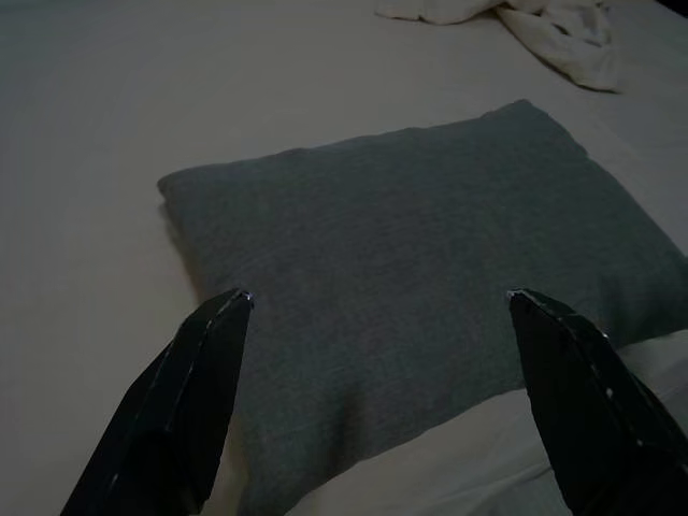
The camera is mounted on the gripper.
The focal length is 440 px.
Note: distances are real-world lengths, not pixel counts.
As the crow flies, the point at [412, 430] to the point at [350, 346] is five centimetres.
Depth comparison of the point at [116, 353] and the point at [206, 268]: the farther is the point at [116, 353].
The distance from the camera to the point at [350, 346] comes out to twenty-three centimetres.
